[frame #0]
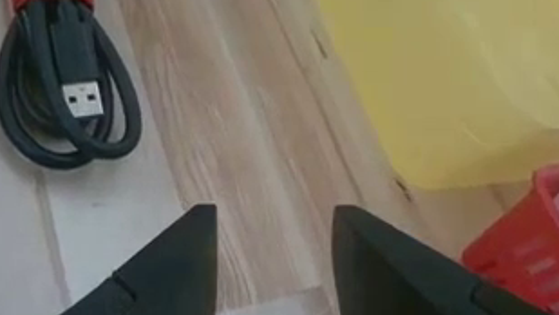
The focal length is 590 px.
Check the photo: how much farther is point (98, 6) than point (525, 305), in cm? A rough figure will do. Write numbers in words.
sixteen centimetres
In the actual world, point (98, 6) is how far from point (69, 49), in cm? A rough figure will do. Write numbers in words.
five centimetres
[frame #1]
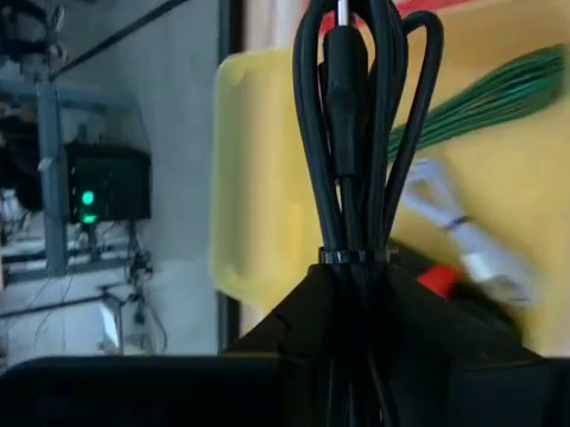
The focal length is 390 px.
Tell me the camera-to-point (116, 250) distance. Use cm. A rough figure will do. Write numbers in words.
three hundred fifteen centimetres
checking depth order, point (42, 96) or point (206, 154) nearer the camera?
point (206, 154)
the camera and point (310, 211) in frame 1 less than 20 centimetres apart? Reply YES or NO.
NO
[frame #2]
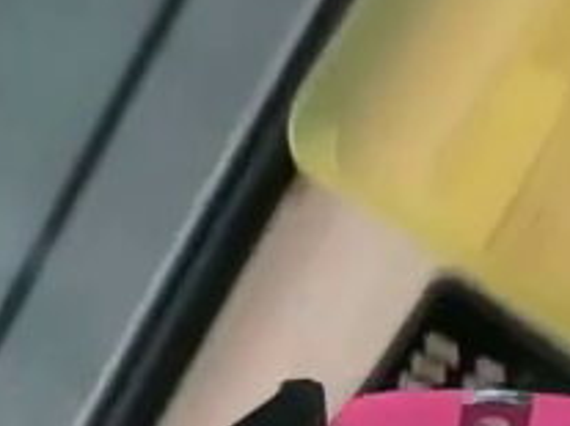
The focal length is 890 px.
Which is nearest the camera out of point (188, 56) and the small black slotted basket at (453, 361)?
the small black slotted basket at (453, 361)
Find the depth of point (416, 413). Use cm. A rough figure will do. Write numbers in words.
nine centimetres
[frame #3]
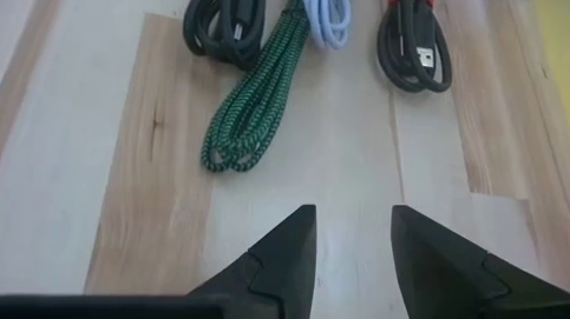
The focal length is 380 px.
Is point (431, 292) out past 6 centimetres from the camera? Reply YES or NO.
YES
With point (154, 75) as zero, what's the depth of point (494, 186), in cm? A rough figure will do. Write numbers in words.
four centimetres
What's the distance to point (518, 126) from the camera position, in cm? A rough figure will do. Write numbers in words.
twenty-four centimetres
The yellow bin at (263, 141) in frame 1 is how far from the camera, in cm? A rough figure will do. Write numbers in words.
thirty-seven centimetres
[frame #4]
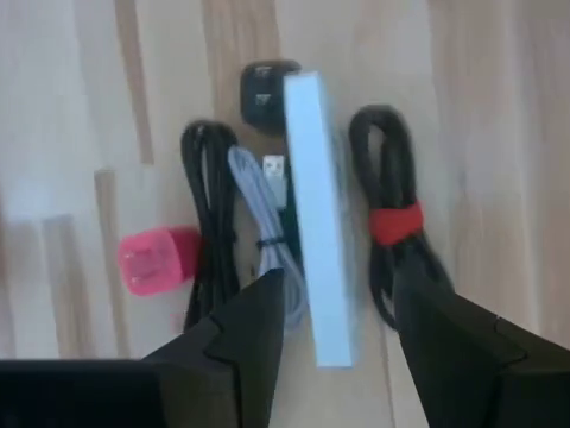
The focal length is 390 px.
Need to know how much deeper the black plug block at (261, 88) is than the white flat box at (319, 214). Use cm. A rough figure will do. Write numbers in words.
five centimetres
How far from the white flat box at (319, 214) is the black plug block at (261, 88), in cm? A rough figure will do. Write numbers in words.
nine centimetres
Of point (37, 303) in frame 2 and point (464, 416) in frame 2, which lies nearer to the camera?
point (464, 416) in frame 2
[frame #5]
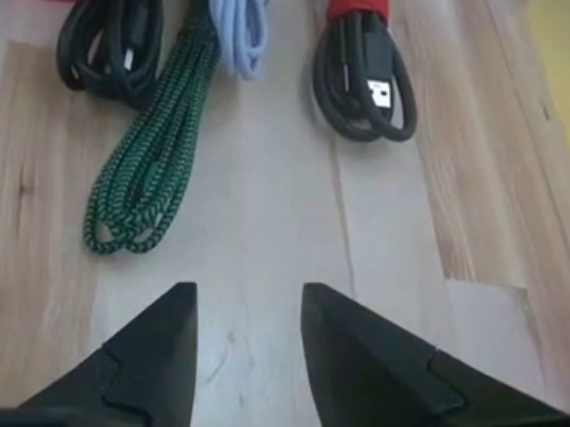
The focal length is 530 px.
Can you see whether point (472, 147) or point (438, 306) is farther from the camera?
point (472, 147)
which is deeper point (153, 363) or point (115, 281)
point (115, 281)
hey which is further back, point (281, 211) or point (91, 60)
point (281, 211)
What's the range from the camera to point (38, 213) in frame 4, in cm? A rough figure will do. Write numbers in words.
twenty-seven centimetres
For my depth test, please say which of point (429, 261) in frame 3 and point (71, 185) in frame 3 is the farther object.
point (71, 185) in frame 3
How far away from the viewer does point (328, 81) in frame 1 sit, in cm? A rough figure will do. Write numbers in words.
ten centimetres
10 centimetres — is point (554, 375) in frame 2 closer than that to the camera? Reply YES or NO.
NO
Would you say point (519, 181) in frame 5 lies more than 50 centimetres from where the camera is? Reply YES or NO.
NO
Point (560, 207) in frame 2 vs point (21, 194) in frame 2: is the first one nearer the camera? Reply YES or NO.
YES
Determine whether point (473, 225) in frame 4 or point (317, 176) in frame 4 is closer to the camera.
point (317, 176) in frame 4
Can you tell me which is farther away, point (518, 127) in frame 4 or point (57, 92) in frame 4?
point (57, 92) in frame 4
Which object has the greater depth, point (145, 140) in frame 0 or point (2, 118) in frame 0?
point (145, 140) in frame 0
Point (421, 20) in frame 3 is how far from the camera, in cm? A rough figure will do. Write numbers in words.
twenty-two centimetres
